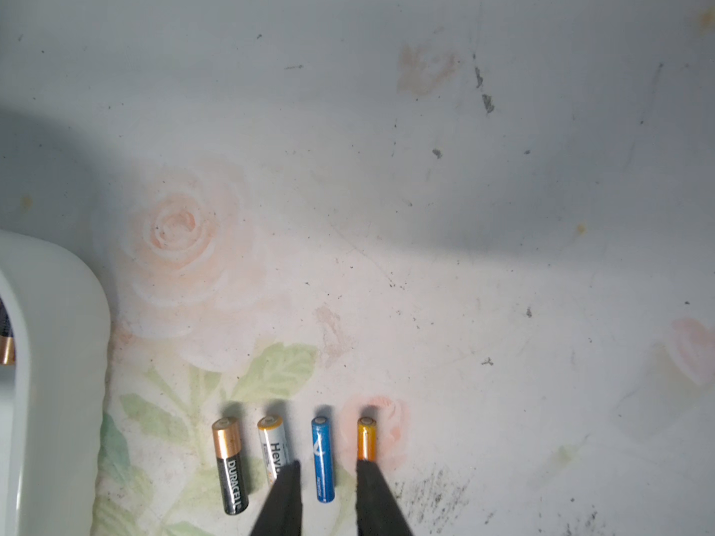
pixel (x=457, y=112) range from camera (centimeters) ... 18
camera-to-pixel (x=116, y=263) distance (centimeters) ... 18
distance camera to pixel (x=713, y=238) (centimeters) ... 19
depth to pixel (x=641, y=395) (centimeters) ... 20
pixel (x=293, y=119) depth value (centimeters) ... 18
